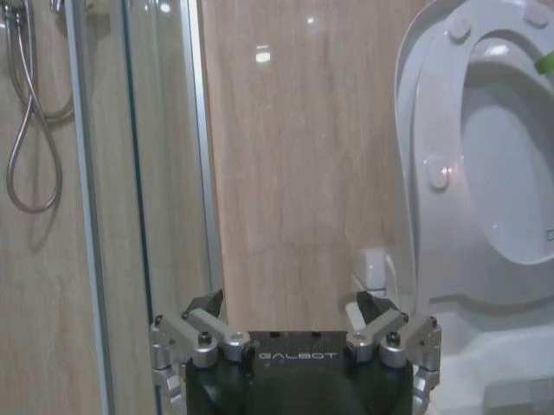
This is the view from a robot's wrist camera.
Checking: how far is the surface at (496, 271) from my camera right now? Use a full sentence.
The distance between the lens and the surface at (496, 271) is 43.8 cm.
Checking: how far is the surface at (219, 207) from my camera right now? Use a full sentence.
The distance between the lens and the surface at (219, 207) is 83.1 cm.
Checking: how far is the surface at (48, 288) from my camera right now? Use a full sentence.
The distance between the lens and the surface at (48, 288) is 84.0 cm.
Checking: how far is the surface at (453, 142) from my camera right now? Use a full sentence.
The distance between the lens and the surface at (453, 142) is 47.2 cm.
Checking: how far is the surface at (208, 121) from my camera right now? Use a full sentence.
The distance between the lens and the surface at (208, 121) is 83.4 cm.
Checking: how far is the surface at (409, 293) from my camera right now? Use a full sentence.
The distance between the lens and the surface at (409, 293) is 48.1 cm.
